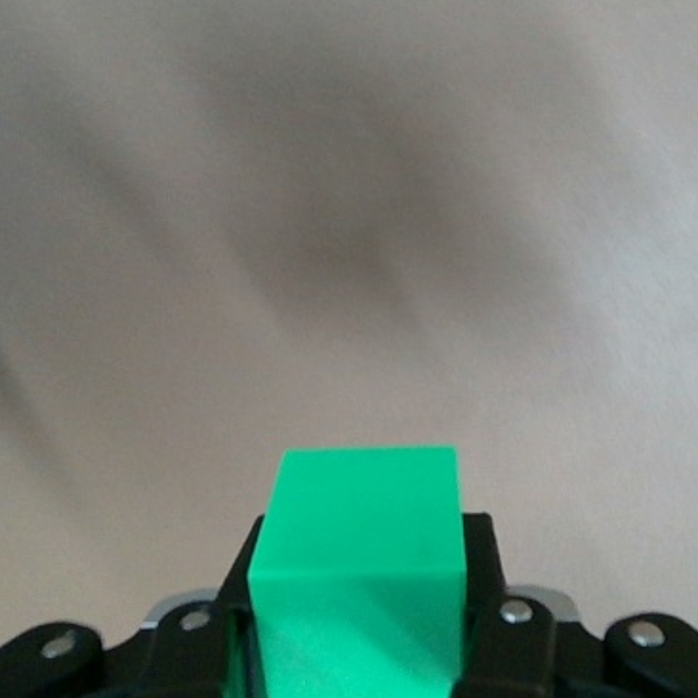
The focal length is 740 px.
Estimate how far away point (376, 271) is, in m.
0.261
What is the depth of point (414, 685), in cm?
11.6
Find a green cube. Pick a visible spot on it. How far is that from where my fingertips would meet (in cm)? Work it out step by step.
Where the fingertips would meet: at (373, 552), depth ≈ 16.4 cm
Green cube: at (363, 584), depth ≈ 11.2 cm
Forward = object depth − fingertip depth = 11.2 − 16.4 = -5.2 cm
Right of the fingertips ≈ 0.2 cm
Down from the fingertips ≈ -1.4 cm
Distance = √(forward² + right² + down²) = √((-5.2)² + 0.2² + (-1.4)²) = 5.4 cm
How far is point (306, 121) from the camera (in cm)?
25.6
